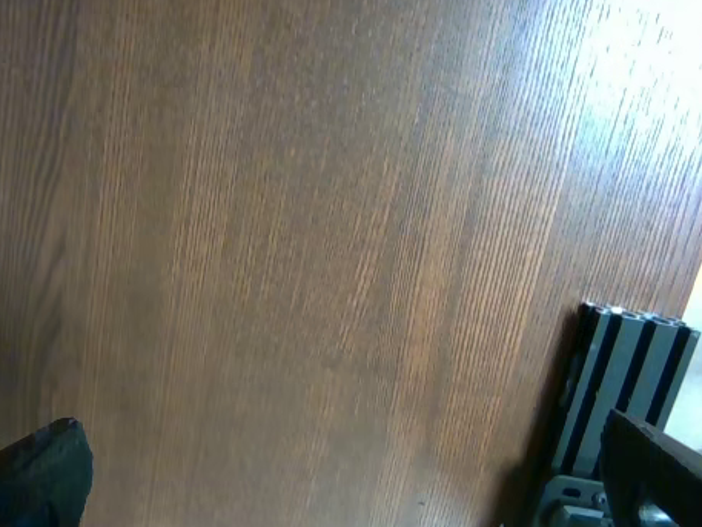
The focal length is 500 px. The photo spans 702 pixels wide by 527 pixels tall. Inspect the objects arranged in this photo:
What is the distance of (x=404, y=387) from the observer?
1.057 ft

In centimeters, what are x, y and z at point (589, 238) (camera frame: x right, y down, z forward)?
(14.1, -1.5, 30.2)

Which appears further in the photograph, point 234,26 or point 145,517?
point 145,517

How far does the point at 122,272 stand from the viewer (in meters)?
0.305

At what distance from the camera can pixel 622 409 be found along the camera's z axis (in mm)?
308

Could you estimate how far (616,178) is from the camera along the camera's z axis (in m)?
0.295

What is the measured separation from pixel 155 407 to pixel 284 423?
8.7cm

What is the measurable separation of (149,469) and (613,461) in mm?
324

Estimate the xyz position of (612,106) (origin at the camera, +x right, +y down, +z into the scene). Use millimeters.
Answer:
(147, -88, 287)

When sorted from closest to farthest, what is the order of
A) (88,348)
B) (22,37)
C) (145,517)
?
(22,37), (88,348), (145,517)

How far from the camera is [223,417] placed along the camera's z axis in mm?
326

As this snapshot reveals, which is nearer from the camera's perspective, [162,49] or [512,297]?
[162,49]

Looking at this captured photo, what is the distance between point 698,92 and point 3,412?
475 mm

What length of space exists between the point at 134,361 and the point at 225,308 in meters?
0.072

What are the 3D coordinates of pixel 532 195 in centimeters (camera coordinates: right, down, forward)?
(10.6, -4.0, 29.7)

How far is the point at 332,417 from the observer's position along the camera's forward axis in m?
0.326

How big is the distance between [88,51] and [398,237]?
0.210 m

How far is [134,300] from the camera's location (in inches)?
12.15

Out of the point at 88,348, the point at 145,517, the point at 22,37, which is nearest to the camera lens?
the point at 22,37

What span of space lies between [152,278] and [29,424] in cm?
14.0

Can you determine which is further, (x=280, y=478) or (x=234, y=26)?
(x=280, y=478)

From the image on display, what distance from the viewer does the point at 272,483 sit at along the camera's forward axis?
0.337m

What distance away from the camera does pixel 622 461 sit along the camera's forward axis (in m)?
0.088
